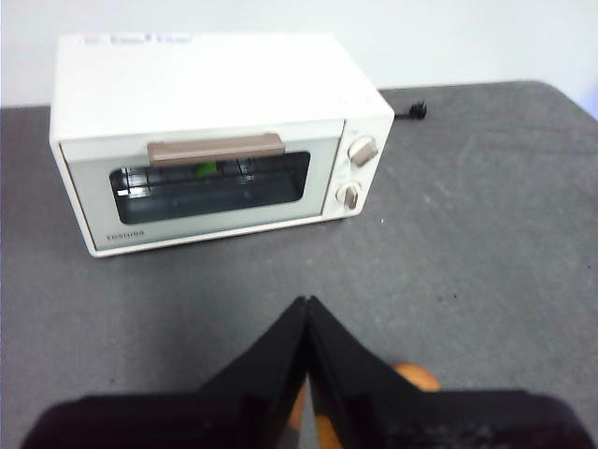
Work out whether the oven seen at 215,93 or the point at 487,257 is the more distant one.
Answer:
The point at 487,257 is deeper.
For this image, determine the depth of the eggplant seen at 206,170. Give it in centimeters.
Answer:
That's 49.0 centimeters.
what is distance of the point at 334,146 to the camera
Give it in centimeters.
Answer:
50.8 centimeters.
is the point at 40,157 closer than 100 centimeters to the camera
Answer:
yes
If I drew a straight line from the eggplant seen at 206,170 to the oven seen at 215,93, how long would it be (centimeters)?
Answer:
Close to 8.7 centimeters.
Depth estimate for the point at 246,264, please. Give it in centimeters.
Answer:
Approximately 57.4 centimeters.
